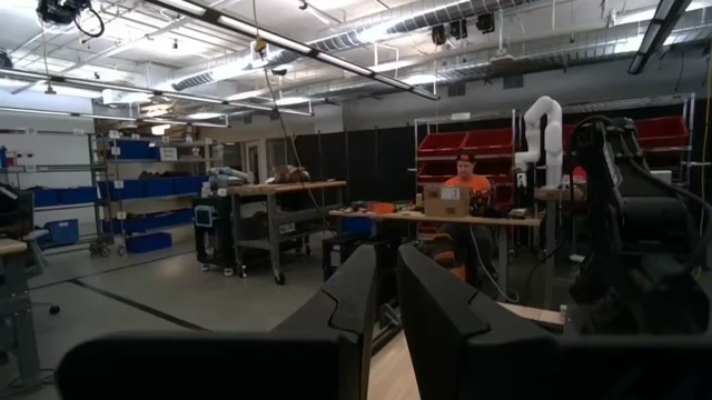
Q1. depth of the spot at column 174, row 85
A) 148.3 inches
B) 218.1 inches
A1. B

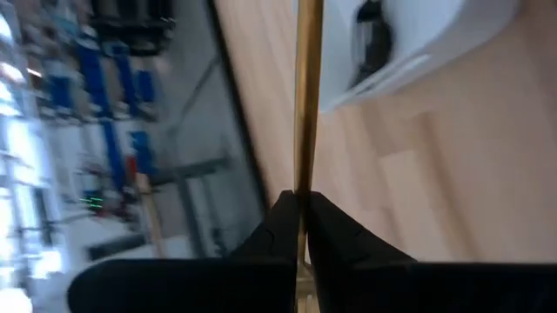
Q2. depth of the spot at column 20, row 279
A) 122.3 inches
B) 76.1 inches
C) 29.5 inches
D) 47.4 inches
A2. A

